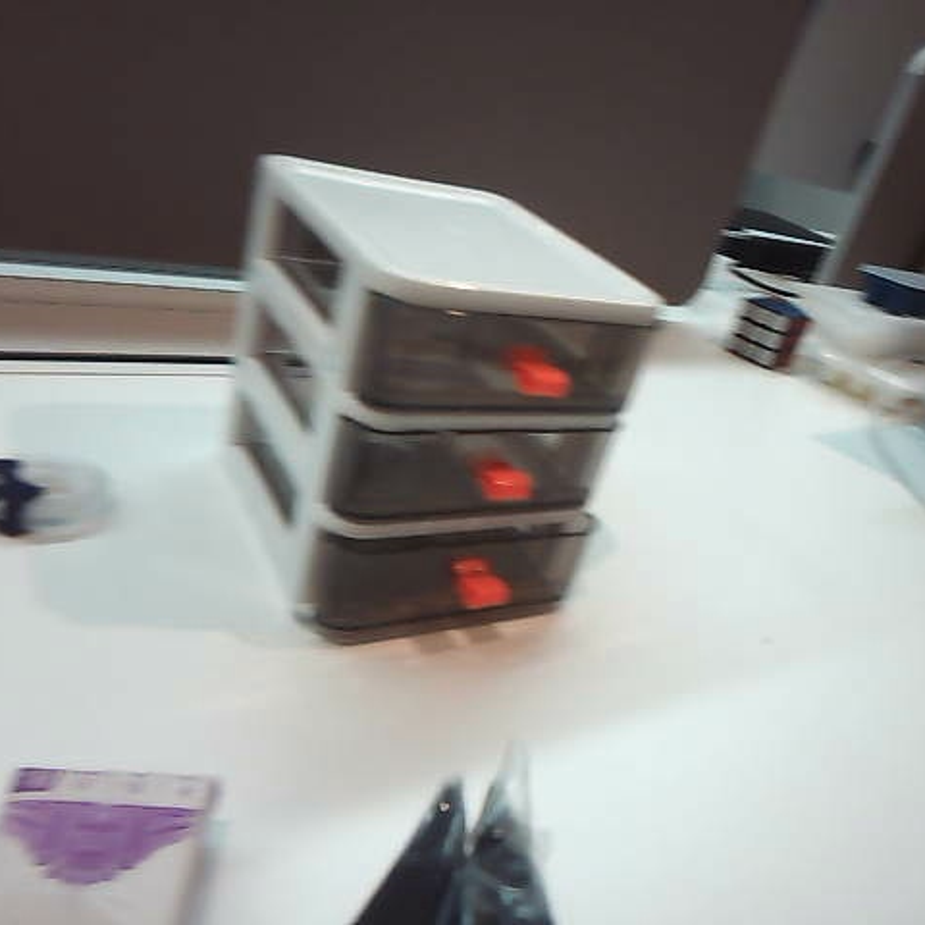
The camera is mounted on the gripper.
the drawer at (424, 357) lateral position vs fingertips (cm; use signs: + is left) = 4.3
estimated depth of the drawer at (424, 357) (cm) = 32.1
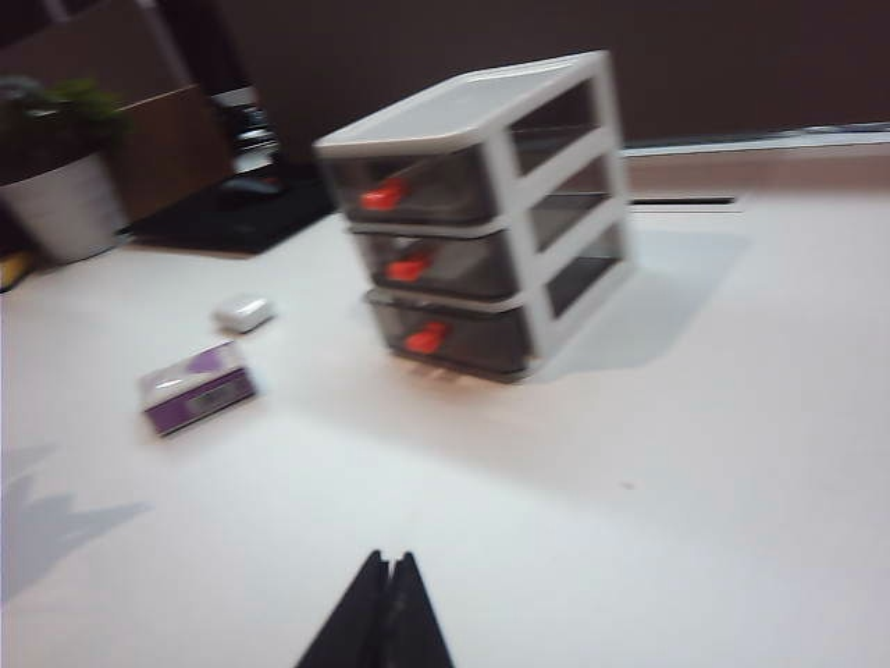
the drawer at (462, 267) lateral position vs fingertips (cm; use signs: + is left) = -0.9
estimated depth of the drawer at (462, 267) (cm) = 37.5
